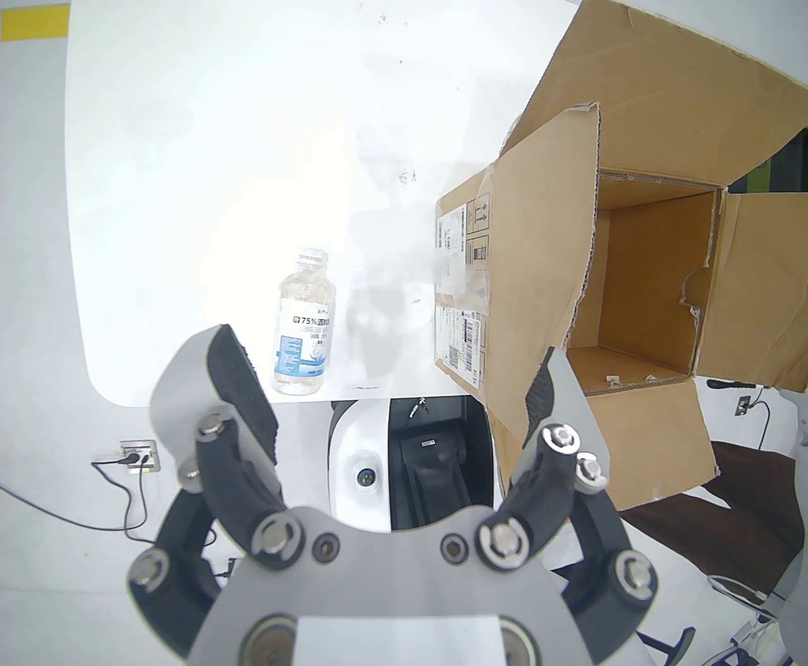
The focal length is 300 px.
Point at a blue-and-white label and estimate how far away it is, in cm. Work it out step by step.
Position in the image: (304, 325)
Opposite edges: (297, 376), (307, 301)
Size in the image = √((307 − 297)² + (376 − 301)²) = 76 px
Physical size ≈ 9.0 cm
Depth = focal length × physical size / size in the image = 300 × 9.0 / 76 = 35.5 cm
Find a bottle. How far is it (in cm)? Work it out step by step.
Position in the image: (307, 292)
Opposite edges: (297, 395), (311, 247)
Size in the image = √((311 − 297)² + (395 − 247)²) = 149 px
Physical size ≈ 18.0 cm
Depth = focal length × physical size / size in the image = 300 × 18.0 / 149 = 36.2 cm
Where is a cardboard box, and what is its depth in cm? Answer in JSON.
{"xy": [604, 239], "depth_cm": 47.6}
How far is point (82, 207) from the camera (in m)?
0.328
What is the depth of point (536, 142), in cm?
18.9
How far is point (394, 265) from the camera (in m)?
0.422
